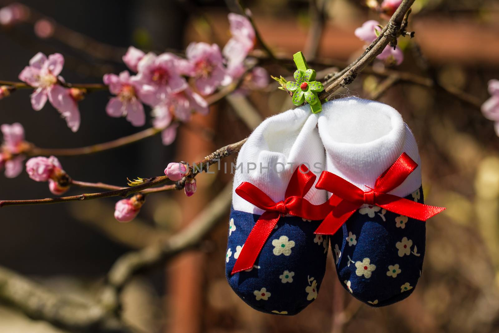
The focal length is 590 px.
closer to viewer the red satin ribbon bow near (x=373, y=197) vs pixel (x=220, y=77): The red satin ribbon bow near (x=373, y=197).
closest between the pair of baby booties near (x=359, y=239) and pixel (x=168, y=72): The pair of baby booties near (x=359, y=239).
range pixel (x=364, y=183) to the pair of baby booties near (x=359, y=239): 1.1 inches.
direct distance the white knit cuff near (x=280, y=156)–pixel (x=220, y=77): 4.5 inches.
